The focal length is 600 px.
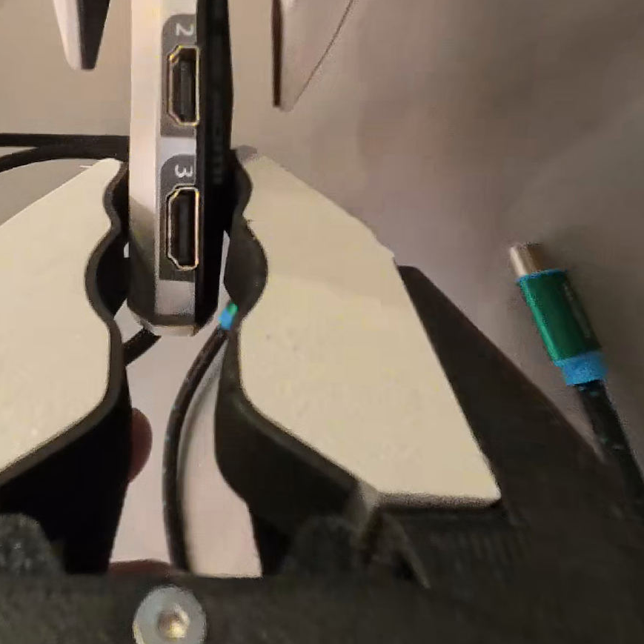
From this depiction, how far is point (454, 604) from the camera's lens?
0.195 ft

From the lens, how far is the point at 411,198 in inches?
9.09

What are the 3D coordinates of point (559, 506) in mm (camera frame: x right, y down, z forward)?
(23, 18, 73)

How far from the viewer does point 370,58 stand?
234 mm

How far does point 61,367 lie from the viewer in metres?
0.073

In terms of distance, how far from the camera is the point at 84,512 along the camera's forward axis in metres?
0.075

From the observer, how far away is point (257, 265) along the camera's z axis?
9.5 cm

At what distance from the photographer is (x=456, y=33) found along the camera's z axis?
0.222 metres

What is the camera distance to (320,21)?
11.4 centimetres

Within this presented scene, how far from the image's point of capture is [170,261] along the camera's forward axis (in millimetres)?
105
